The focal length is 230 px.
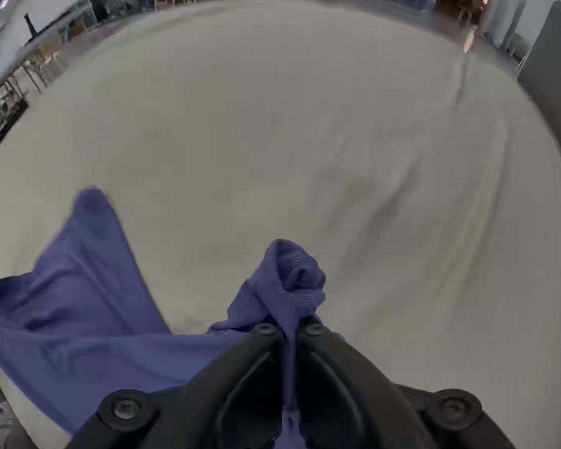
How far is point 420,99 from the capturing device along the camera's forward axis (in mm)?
314

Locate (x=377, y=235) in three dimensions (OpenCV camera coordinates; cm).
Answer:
(9.9, 1.1, 21.7)

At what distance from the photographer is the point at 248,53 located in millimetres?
389

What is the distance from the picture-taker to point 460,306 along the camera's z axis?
0.180m

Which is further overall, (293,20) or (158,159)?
(293,20)

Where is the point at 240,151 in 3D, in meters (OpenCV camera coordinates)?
(-0.050, -0.090, 0.267)

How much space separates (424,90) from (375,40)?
0.250 m

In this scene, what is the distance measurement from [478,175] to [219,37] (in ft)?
2.145

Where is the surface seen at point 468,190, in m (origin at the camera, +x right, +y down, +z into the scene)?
(0.253, -0.043, 0.235)

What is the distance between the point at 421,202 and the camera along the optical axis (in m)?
0.230

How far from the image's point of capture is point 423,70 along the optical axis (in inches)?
14.55

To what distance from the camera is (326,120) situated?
0.286 meters

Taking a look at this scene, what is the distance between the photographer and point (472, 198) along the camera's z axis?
0.755 ft

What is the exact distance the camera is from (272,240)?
0.222 m

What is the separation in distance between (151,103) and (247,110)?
0.640ft

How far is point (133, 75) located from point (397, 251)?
64.2 cm

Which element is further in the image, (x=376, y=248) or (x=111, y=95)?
(x=111, y=95)

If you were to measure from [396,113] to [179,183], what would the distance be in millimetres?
327

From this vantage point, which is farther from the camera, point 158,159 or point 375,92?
point 375,92

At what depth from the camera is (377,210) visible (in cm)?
22.8

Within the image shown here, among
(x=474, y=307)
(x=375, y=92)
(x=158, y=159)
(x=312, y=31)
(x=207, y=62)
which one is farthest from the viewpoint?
(x=312, y=31)

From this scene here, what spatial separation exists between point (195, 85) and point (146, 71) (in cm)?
21.1

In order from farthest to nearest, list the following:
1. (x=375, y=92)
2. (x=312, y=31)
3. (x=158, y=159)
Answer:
(x=312, y=31) → (x=375, y=92) → (x=158, y=159)
